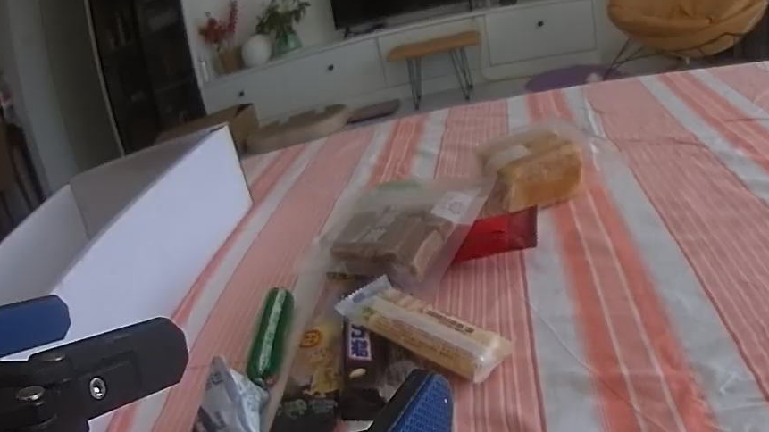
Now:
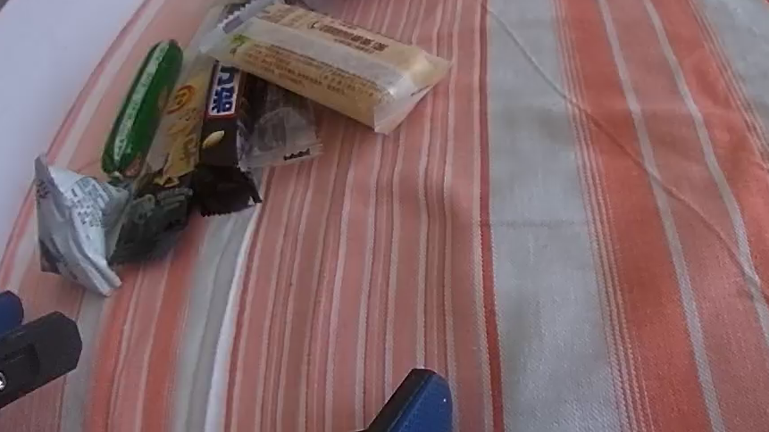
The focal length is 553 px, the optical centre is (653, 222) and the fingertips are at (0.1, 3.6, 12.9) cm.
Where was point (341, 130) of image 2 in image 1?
[447, 379]
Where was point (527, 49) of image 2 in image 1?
[558, 336]
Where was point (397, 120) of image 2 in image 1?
[484, 376]
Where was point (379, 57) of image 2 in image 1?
[470, 337]
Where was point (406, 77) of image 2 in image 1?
[488, 351]
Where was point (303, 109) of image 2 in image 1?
[417, 362]
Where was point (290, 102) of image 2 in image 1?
[409, 357]
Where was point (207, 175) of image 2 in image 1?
[349, 394]
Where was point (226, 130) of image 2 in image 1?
[366, 369]
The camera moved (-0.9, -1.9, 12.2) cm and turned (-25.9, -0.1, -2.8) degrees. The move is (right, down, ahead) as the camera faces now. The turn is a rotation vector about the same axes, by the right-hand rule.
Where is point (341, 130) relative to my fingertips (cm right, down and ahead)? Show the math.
Same point in image 1: (447, 379)
Lens distortion: too large to triangulate
Depth ≈ 16.6 cm
Right of the camera ≈ -10.7 cm
Down from the camera ≈ -3.2 cm
Offset = (right, down, depth) - fingertips = (-10.7, -3.2, 16.6) - (0.1, 3.6, 12.9) = (-10.8, -6.8, 3.7) cm
Is that point where the fingertips would close? no
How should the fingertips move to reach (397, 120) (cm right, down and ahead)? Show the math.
Same point in image 1: (484, 376)
Lens distortion: too large to triangulate
Depth ≈ 15.6 cm
Right of the camera ≈ -8.0 cm
Down from the camera ≈ -3.2 cm
Offset = (right, down, depth) - fingertips = (-8.0, -3.2, 15.6) - (0.1, 3.6, 12.9) = (-8.1, -6.8, 2.7) cm
Is that point where the fingertips would close? no
